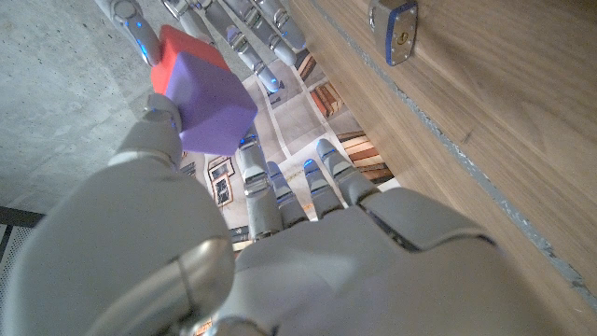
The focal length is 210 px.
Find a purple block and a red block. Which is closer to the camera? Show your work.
Purple block: at (208, 93), depth ~ 11.1 cm
Red block: at (177, 41), depth ~ 13.9 cm
Depths: 11.1 < 13.9
Answer: purple block
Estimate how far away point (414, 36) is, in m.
0.217
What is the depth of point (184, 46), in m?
0.136
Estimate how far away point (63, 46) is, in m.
0.627
